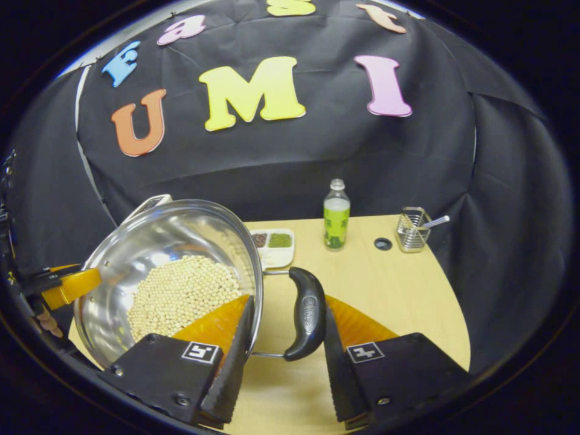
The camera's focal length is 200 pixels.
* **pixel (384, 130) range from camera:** 0.566 m
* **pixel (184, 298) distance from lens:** 0.182 m
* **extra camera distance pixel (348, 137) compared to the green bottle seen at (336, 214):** 0.157 m
